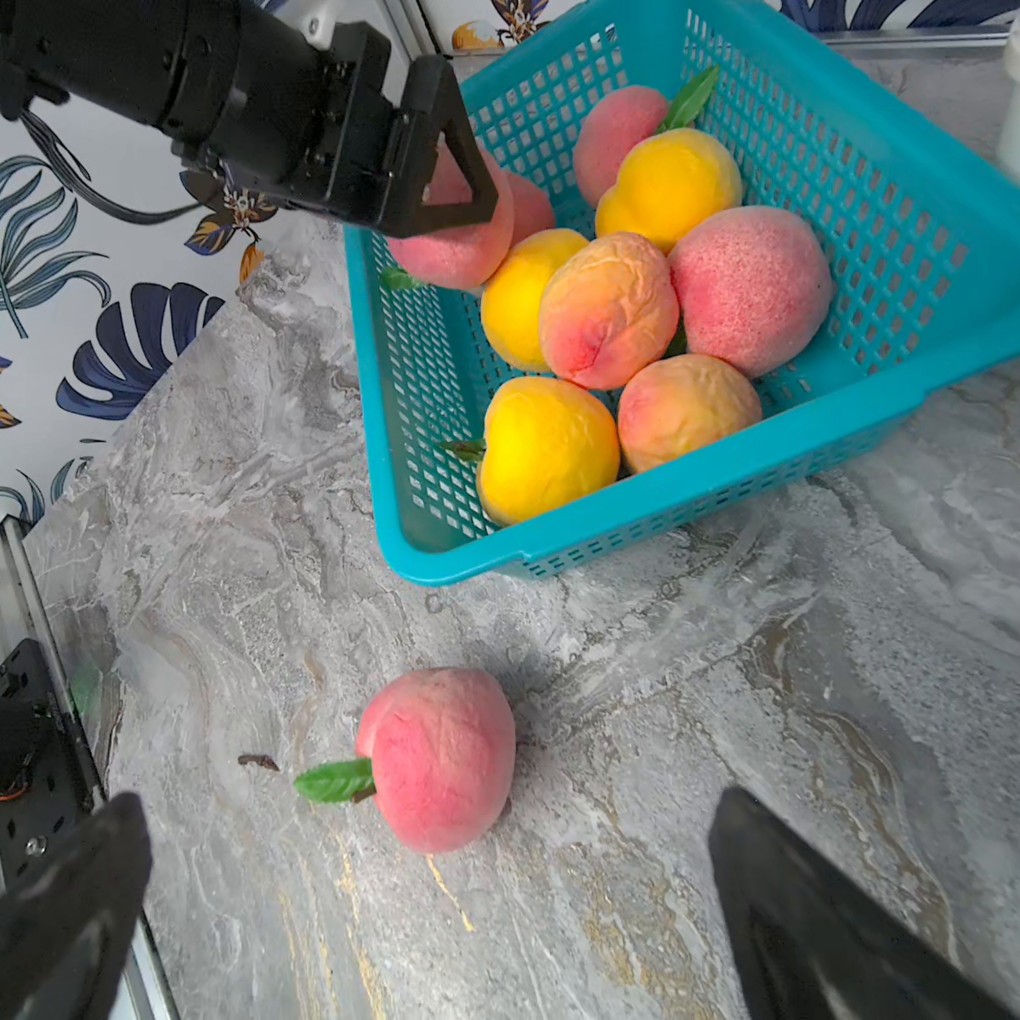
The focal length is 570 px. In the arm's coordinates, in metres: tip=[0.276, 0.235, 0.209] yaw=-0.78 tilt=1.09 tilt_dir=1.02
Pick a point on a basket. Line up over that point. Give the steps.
Basket: pixel (962, 270)
Where the gripper would land: (628, 873)
Error right in the image ~ 0.166 m
Error up in the image ~ 0.174 m
Image right, in the arm's axes = (cos(yaw), sin(yaw)) = (cos(-0.78), sin(-0.78)) = (0.711, -0.703)
Image up, in the arm's axes = (-sin(yaw), cos(yaw)) = (0.703, 0.711)
Move = error right * image right + error up * image up = 0.166 * (0.711, -0.703) + 0.174 * (0.703, 0.711) = (0.240, 0.007) m
Target = tip + move = (0.276, 0.235) + (0.240, 0.007) = (0.516, 0.242) m
Distance to move = sqrt(0.240**2 + 0.007**2) = 0.240 m
Lined up before the move (within 0.02 m)? 0.240 >= 0.02, so no
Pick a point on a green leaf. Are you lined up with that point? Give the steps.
Green leaf: pixel (338, 780)
Where the gripper would land: (628, 873)
Error right in the image ~ -0.111 m
Error up in the image ~ 0.032 m
Image right, in the arm's axes = (cos(yaw), sin(yaw)) = (cos(-0.78), sin(-0.78)) = (0.711, -0.703)
Image up, in the arm's axes = (-sin(yaw), cos(yaw)) = (0.703, 0.711)
Move = error right * image right + error up * image up = -0.111 * (0.711, -0.703) + 0.032 * (0.703, 0.711) = (-0.056, 0.101) m
Target = tip + move = (0.276, 0.235) + (-0.056, 0.101) = (0.220, 0.336) m
Distance to move = sqrt((-0.056)**2 + 0.101**2) = 0.115 m
Lined up (within 0.02 m)? 0.115 >= 0.02, so no
